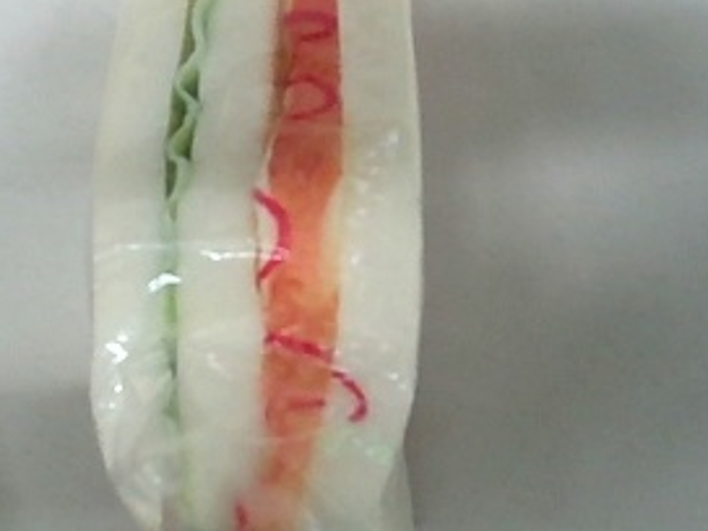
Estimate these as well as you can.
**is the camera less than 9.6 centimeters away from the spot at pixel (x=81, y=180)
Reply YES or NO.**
NO

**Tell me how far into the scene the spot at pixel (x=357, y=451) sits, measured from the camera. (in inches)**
It's roughly 5 inches from the lens.

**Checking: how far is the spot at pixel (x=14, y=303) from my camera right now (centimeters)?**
Its depth is about 22 centimeters.

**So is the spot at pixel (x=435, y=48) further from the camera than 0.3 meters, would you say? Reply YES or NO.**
NO

